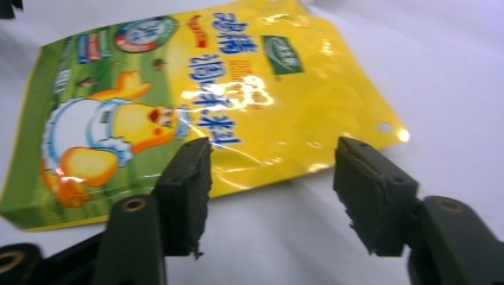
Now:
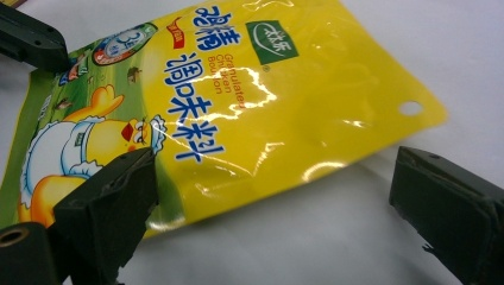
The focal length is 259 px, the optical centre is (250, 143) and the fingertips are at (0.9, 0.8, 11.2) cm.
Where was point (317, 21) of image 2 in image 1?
[320, 45]
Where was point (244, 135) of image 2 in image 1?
[257, 132]
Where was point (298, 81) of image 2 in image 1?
[302, 93]
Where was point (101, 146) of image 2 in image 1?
[128, 125]
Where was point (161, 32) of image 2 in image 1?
[183, 29]
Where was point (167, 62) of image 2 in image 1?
[190, 58]
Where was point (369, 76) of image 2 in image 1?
[356, 98]
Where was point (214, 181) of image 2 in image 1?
[230, 166]
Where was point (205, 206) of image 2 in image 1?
[223, 185]
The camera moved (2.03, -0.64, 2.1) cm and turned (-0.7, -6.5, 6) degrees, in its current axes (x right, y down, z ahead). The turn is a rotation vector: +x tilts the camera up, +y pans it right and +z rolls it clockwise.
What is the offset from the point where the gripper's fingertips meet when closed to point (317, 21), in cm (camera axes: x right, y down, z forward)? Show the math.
Same point in image 1: (320, 45)
Lens distortion: small
With the camera's turn undone = (320, 45) rotated by (0.7, 6.5, -6) degrees = (342, 29)
Disparity in x = 342 − 317 = 25 px
Pixels from centre = 342 − 250 = 92 px
Depth = (focal length × move right − pixels from centre × move ahead) / disparity = (259 × 2.03 − 92 × 2.1) / 25 = (525.77 − 193.2) / 25 = 332.57 / 25 = 13.3 cm
Right of the camera = (x − centre x) × depth / focal length = (317 − 250) × 13.3 / 259 = 3.4 cm
Down from the camera = (y − centre y) × depth / focal length = (21 − 143) × 13.3 / 259 = -6.3 cm
From the fingertips = (right, down, depth) − fingertips = (3.4, -6.3, 13.3) − (0.9, 0.8, 11.2) = (2.5, -7.1, 2.1) cm
If I closed now, would that point be between the fingertips? no
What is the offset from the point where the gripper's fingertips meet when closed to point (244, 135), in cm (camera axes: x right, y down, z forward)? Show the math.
Same point in image 1: (257, 132)
Lens distortion: small
With the camera's turn undone = (257, 132) rotated by (0.7, 6.5, -6) degrees = (285, 126)
Disparity in x = 285 − 244 = 41 px
Pixels from centre = 285 − 250 = 35 px
Depth = (focal length × move right − pixels from centre × move ahead) / disparity = (259 × 2.03 − 35 × 2.1) / 41 = (525.77 − 73.5) / 41 = 452.27 / 41 = 11.0 cm
Right of the camera = (x − centre x) × depth / focal length = (244 − 250) × 11.0 / 259 = -0.3 cm
Down from the camera = (y − centre y) × depth / focal length = (135 − 143) × 11.0 / 259 = -0.3 cm
From the fingertips = (right, down, depth) − fingertips = (-0.3, -0.3, 11.0) − (0.9, 0.8, 11.2) = (-1.2, -1.1, -0.2) cm
If I closed now, would that point be between the fingertips? maybe
